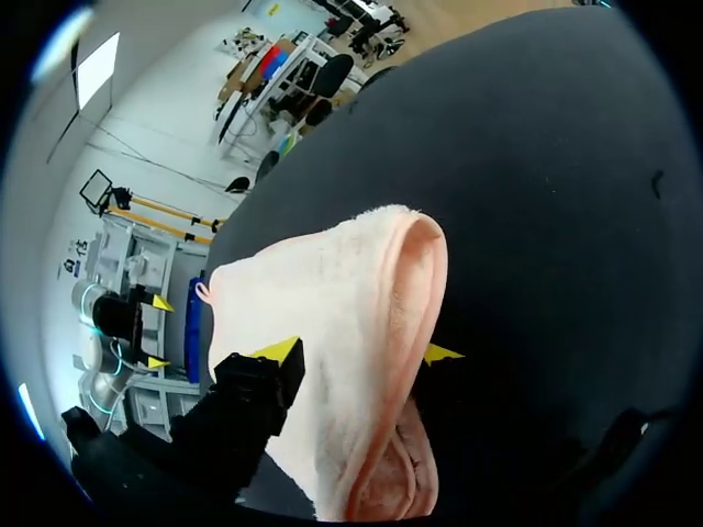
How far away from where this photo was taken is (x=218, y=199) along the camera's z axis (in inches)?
79.68

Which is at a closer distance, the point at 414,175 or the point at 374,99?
the point at 414,175

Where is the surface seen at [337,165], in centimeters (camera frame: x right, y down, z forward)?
(-1.9, -9.3, 21.0)

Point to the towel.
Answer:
[363, 309]

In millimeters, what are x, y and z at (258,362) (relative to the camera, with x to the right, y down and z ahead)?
(-36, 37, 73)

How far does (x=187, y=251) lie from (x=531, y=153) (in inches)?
92.64

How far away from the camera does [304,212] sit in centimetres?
23.5

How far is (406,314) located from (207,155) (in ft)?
8.98

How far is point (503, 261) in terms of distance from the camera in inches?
3.72

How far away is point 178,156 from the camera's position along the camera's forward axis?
1.69 meters

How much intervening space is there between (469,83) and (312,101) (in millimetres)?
2912

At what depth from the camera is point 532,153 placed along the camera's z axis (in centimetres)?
8.7

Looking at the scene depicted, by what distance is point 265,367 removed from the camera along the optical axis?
2.77 inches

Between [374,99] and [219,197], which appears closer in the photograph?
[374,99]

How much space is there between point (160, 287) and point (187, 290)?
0.29 meters

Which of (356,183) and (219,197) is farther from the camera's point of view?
(219,197)

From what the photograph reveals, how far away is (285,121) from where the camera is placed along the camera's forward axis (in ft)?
7.41

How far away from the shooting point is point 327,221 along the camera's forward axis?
0.20 metres
